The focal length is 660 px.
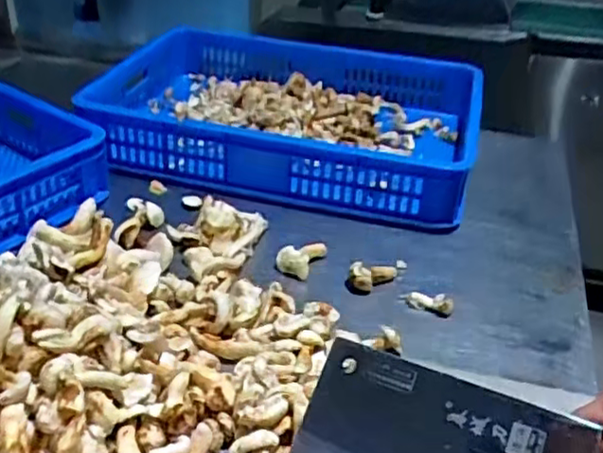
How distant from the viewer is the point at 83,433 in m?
0.523

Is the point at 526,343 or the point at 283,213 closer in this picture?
the point at 526,343

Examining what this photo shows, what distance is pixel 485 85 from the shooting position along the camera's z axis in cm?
114.0

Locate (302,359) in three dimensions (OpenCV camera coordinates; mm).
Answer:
(1, 134, 667)

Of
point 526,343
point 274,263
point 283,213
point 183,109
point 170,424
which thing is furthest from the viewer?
point 183,109

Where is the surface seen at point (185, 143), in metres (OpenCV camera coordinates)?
(-0.165, -0.118, 0.934)

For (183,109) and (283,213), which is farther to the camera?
(183,109)

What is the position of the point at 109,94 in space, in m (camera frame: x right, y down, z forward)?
(-0.326, -0.224, 1.111)

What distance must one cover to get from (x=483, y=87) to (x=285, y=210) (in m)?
0.453

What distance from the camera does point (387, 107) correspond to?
1144mm

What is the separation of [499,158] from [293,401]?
2.041 feet

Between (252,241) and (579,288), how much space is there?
1.325 ft

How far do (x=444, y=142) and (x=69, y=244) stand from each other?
632mm

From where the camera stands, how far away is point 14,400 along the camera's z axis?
502 millimetres

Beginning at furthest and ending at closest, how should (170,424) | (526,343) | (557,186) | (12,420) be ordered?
(557,186), (526,343), (170,424), (12,420)

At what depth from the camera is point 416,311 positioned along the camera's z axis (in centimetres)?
76.3

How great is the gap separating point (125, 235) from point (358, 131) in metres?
0.418

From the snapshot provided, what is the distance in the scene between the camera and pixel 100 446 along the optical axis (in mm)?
520

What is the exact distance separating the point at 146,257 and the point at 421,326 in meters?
0.322

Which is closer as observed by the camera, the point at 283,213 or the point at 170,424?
the point at 170,424

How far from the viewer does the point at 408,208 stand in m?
0.896

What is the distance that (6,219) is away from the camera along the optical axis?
80.2 centimetres

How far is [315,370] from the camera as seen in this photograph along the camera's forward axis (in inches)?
26.10
